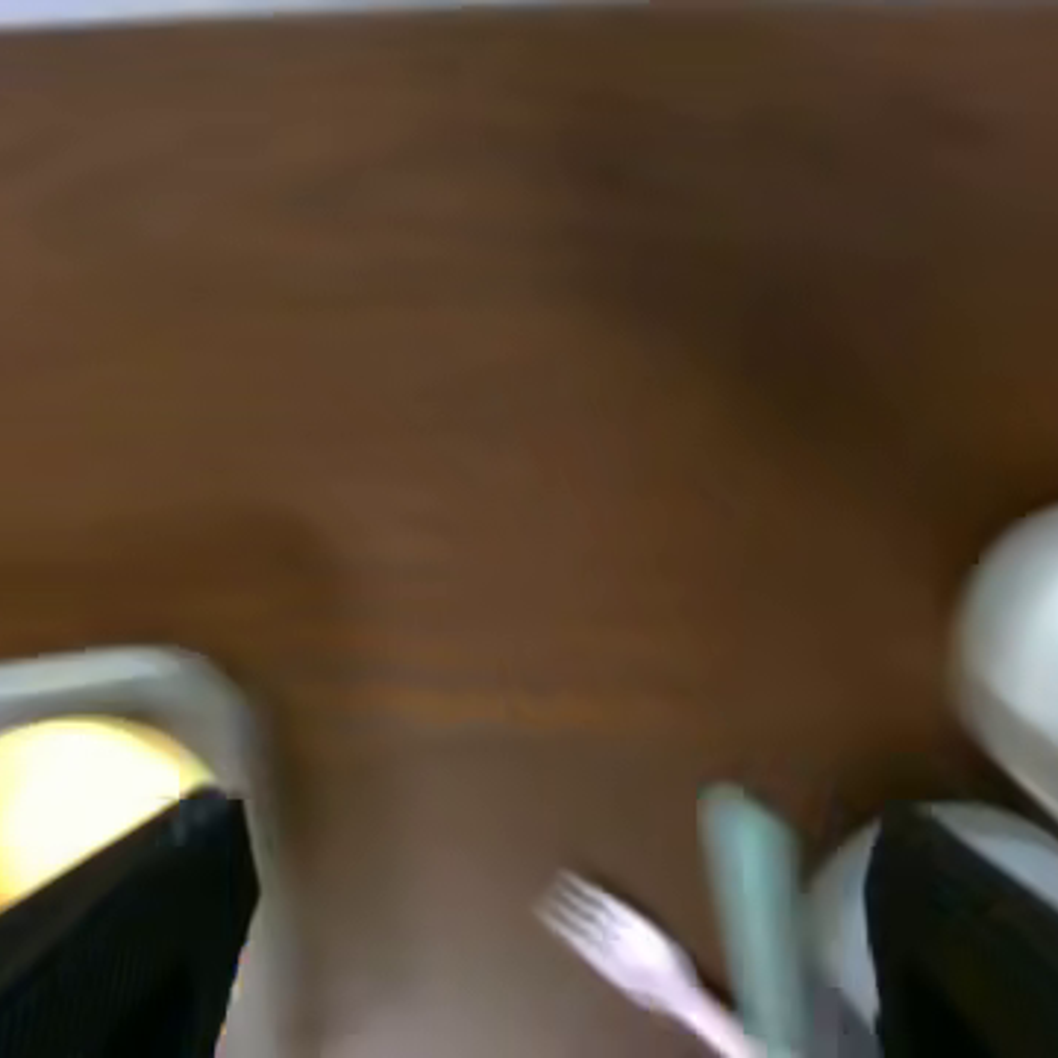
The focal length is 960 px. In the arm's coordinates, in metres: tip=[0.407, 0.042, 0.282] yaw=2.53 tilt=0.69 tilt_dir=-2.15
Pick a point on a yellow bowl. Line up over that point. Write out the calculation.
Yellow bowl: at (57, 783)
Where the gripper would land: (570, 803)
Offset right in the picture: about -0.194 m
Offset up in the picture: about 0.005 m
Picture right, in the arm's axes = (cos(yaw), sin(yaw)) = (cos(2.53), sin(2.53)) = (-0.819, 0.574)
Picture up, in the arm's axes = (-sin(yaw), cos(yaw)) = (-0.574, -0.819)
Move = offset right * picture right + offset up * picture up = -0.194 * (-0.819, 0.574) + 0.005 * (-0.574, -0.819) = (0.156, -0.115) m
Goal = tip + move = (0.407, 0.042) + (0.156, -0.115) = (0.563, -0.073) m
Distance to move = sqrt(0.156^2 + (-0.115)^2) = 0.194 m
Lined up to begin with (within 0.02 m)? 0.194 >= 0.02, so no
